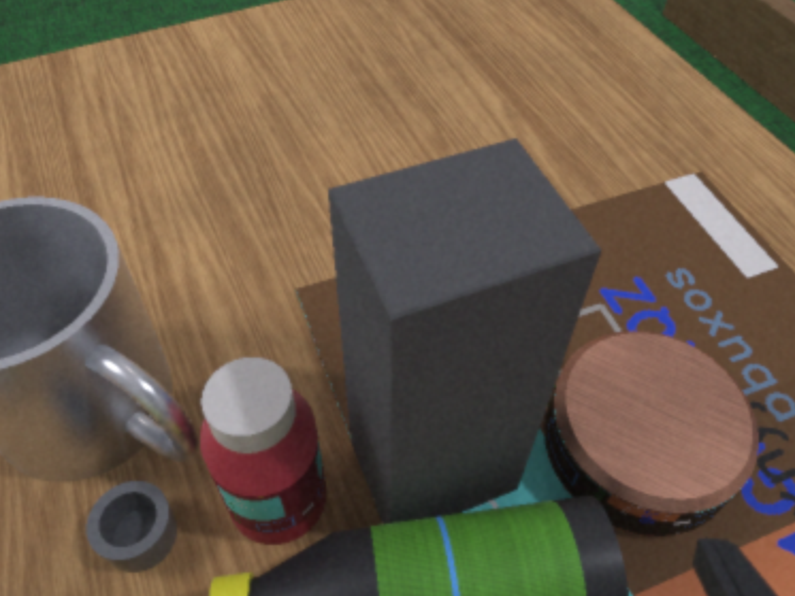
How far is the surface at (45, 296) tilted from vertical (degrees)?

Approximately 1 deg.

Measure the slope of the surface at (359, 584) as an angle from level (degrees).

Approximately 3 deg.

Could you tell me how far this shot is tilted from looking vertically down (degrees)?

Approximately 37 deg.

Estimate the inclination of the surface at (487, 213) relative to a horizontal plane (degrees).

Approximately 0 deg.

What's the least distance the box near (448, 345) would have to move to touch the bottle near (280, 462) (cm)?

Approximately 1.6 centimetres.

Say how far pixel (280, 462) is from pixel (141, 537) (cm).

Approximately 9.1 centimetres.

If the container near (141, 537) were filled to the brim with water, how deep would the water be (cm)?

Approximately 1.7 centimetres.

